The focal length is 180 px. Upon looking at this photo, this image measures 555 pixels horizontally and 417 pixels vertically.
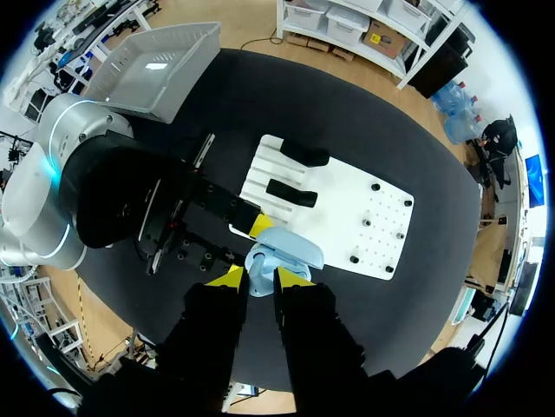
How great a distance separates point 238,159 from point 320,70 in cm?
25.0

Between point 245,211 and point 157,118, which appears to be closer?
point 245,211

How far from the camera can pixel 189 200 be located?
0.126 meters

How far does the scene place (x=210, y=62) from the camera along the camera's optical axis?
29.0 centimetres

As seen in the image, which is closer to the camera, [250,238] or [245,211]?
[245,211]

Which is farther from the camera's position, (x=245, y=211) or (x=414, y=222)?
(x=414, y=222)

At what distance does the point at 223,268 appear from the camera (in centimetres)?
13.0

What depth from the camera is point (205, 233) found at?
0.270m

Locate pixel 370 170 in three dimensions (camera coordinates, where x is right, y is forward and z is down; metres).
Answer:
(0.174, 0.270, -0.054)

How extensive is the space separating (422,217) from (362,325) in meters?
0.235

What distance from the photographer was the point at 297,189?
251 millimetres

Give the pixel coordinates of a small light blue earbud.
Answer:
[257,281]

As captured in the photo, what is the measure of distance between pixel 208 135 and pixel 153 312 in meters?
0.345

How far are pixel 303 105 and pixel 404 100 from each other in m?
1.526

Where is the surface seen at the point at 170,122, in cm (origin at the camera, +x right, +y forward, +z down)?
(-18.0, 28.5, -14.9)

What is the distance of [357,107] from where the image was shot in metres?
0.279

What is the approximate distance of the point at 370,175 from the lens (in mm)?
264

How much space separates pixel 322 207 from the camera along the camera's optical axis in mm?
263
